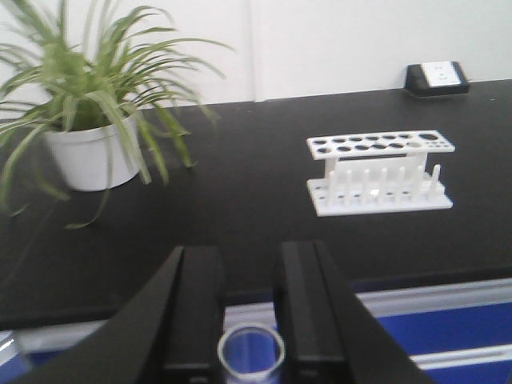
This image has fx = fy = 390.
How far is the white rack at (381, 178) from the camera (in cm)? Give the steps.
Physical size ≈ 13.4 cm
Opposite edges: (379, 133), (383, 212)
Size in pixels = sqrt((383 - 379)^2 + (212 - 133)^2) = 79 px
Depth = focal length * physical size / size in pixels = 390 * 13.4 / 79 = 66.2 cm
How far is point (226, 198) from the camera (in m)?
0.690
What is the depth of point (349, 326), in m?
0.081
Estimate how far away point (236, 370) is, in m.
0.085
